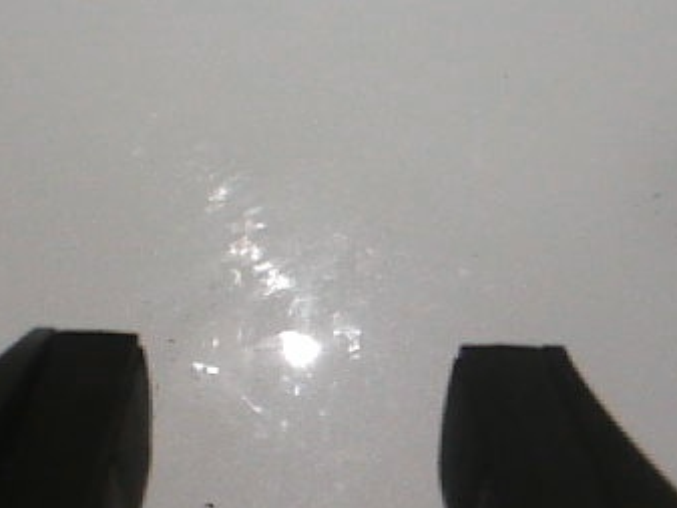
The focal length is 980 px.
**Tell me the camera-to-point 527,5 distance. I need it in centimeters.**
52

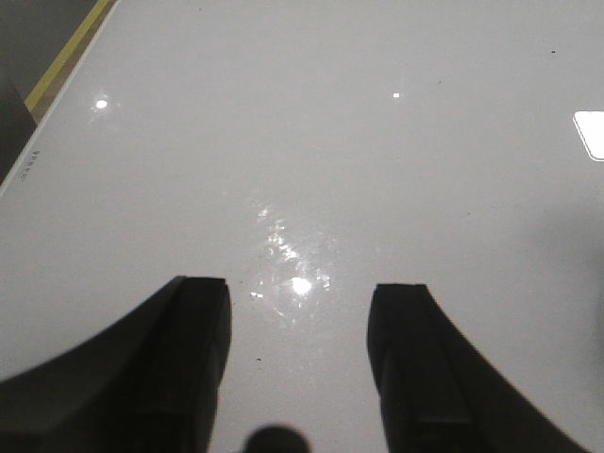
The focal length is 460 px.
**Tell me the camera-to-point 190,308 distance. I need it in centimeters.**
10

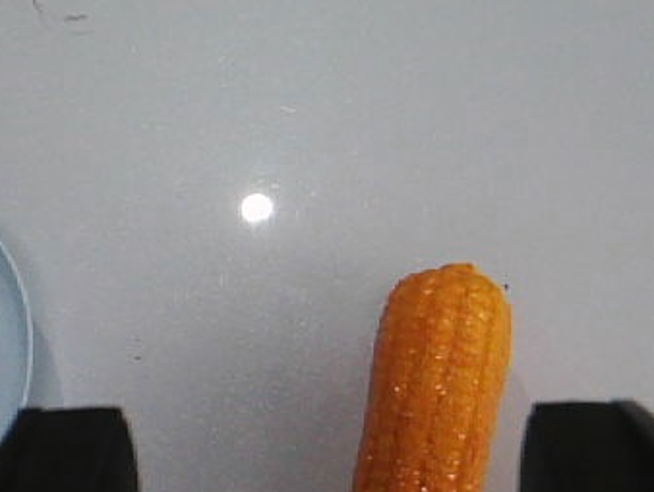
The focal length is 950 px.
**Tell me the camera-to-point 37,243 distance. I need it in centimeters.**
39

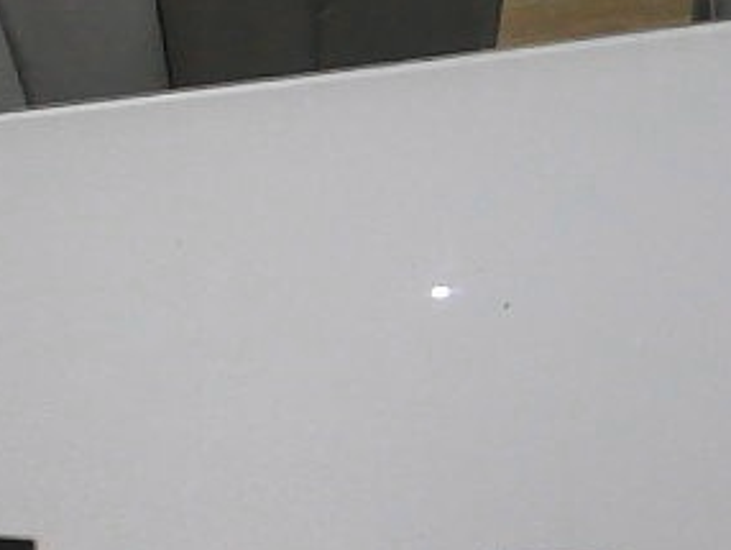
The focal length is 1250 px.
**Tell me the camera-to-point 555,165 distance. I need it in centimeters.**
67

